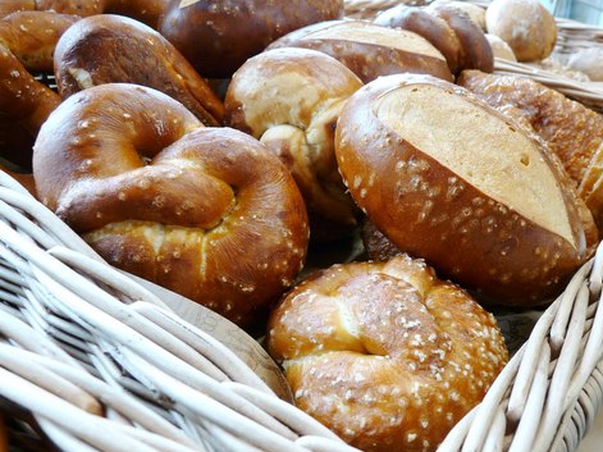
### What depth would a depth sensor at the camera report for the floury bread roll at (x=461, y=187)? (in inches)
14.6

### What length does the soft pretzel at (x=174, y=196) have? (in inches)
4.6

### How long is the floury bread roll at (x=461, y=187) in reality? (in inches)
4.7

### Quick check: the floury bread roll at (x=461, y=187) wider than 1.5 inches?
Yes

